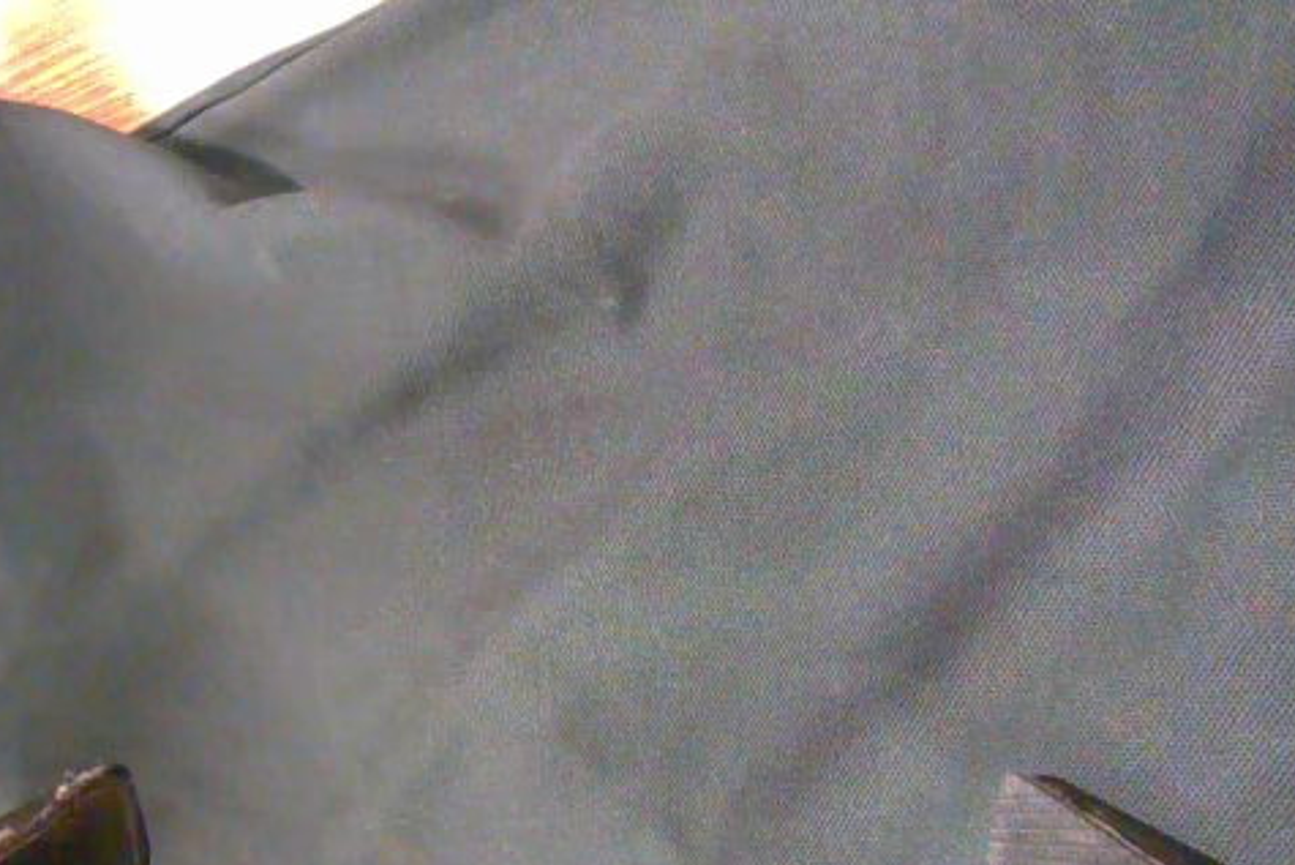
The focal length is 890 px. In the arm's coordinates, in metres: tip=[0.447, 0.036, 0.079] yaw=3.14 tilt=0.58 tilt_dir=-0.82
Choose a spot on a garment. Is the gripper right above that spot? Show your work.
Garment: at (672, 427)
Where the gripper would land: (771, 658)
Error right in the picture ≈ -0.021 m
Error up in the picture ≈ 0.046 m
Picture right, in the arm's axes = (cos(yaw), sin(yaw)) = (cos(3.14), sin(3.14)) = (-1.000, 0.002)
Picture up, in the arm's axes = (-sin(yaw), cos(yaw)) = (-0.002, -1.000)
Move = error right × picture right + error up × picture up = -0.021 × (-1.000, 0.002) + 0.046 × (-0.002, -1.000) = (0.021, -0.046) m
Goal = tip + move = (0.447, 0.036) + (0.021, -0.046) = (0.468, -0.010) m
Length of the move = √(0.021² + (-0.046)²) = 0.051 m
Lined up (within 0.02 m)? 0.051 ≥ 0.02, so no
